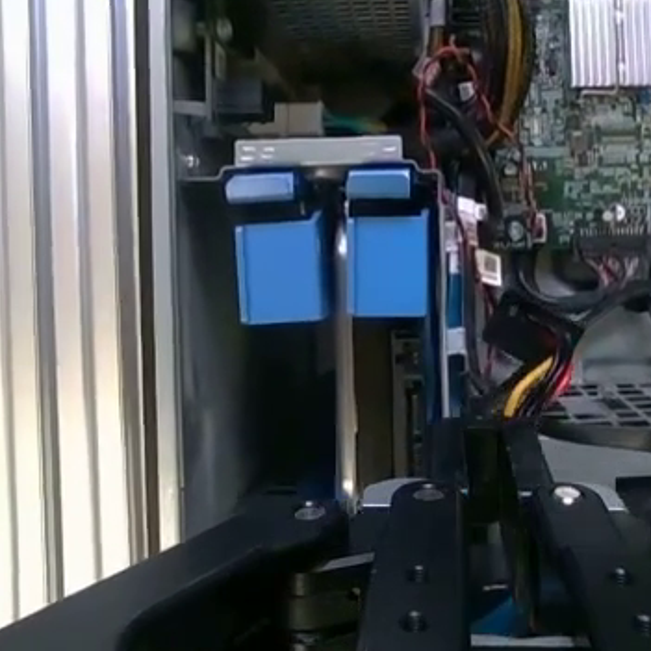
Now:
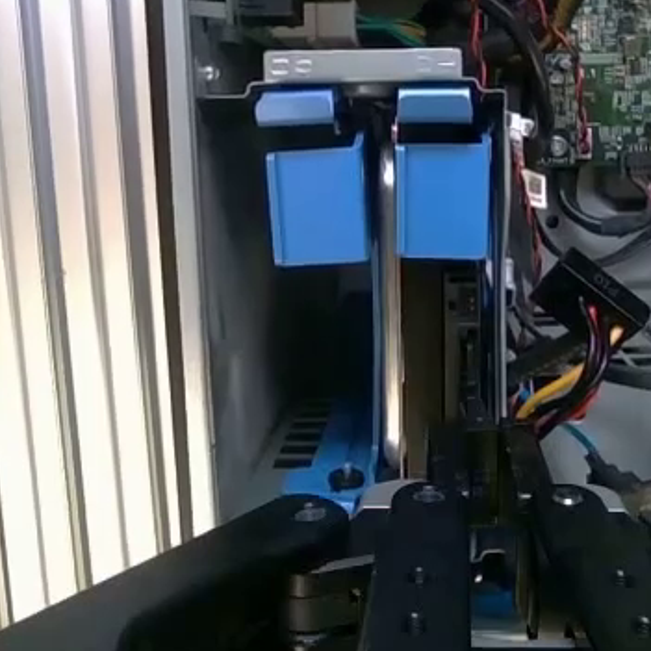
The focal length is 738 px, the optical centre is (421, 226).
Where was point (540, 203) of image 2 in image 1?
[495, 280]
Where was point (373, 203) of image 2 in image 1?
[330, 270]
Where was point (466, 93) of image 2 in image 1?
[405, 173]
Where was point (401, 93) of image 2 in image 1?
[351, 173]
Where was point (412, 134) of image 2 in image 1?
[361, 209]
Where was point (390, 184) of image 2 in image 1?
[344, 253]
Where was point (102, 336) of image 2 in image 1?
[90, 416]
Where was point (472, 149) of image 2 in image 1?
[412, 220]
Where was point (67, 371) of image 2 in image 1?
[55, 451]
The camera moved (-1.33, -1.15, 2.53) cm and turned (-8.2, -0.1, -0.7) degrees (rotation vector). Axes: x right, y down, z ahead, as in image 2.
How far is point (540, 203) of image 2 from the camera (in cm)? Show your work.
Same point in image 1: (495, 280)
Lens distortion: small
Without the rotation = (495, 280) rotated by (8.2, 0.1, 0.7) degrees = (496, 175)
Disparity in x = 496 - 540 = -44 px
Pixels from centre = 496 - 421 = 75 px
Depth = (focal length × move right - pixels from centre × move ahead) / disparity = (738 × (-1.33) - 75 × 2.53) / (-44) = (-981.54 - 189.75) / (-44) = -1171.29 / (-44) = 26.6 cm
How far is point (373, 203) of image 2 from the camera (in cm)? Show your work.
Same point in image 1: (330, 270)
Lens distortion: small
Without the rotation = (330, 270) rotated by (8.2, 0.1, 0.7) degrees = (331, 163)
Disparity in x = 331 - 373 = -42 px
Pixels from centre = 331 - 421 = -90 px
Depth = (focal length × move right - pixels from centre × move ahead) / disparity = (738 × (-1.33) - (-90) × 2.53) / (-42) = (-981.54 - (-227.7)) / (-42) = -753.84 / (-42) = 17.9 cm
